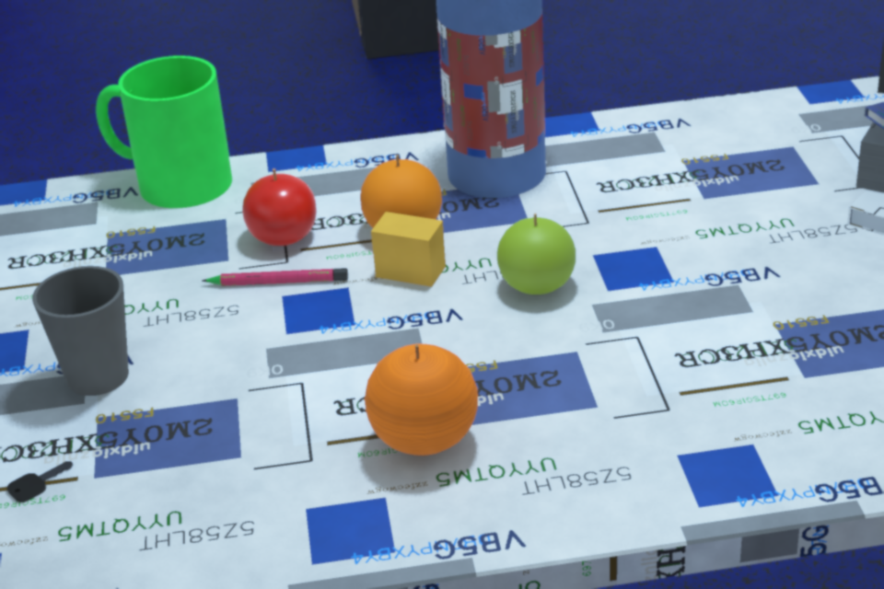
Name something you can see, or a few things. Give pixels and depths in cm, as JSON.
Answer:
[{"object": "key", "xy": [34, 483], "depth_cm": 107.1}, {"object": "block", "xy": [408, 248], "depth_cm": 123.2}]

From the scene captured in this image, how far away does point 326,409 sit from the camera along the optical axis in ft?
3.689

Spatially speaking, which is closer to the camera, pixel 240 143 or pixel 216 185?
pixel 216 185

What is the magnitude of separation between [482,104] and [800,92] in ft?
1.169

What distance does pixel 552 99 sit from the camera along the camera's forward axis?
303.9cm

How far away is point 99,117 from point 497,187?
0.362 meters

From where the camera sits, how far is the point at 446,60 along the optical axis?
51.20 inches

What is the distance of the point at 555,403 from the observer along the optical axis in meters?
1.114

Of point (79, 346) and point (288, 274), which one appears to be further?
point (288, 274)

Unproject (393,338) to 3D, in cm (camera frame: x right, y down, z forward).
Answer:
(-3.7, 3.4, 119.1)

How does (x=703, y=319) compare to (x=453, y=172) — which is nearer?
(x=703, y=319)

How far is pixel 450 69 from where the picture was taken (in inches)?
51.16

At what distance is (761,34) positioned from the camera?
322.2cm

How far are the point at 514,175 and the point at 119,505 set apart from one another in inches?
18.63

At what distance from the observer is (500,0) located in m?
1.246

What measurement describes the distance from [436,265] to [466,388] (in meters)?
0.217

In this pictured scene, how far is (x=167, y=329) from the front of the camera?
3.998ft

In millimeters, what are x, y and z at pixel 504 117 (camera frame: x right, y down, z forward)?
(52, -149, 1307)
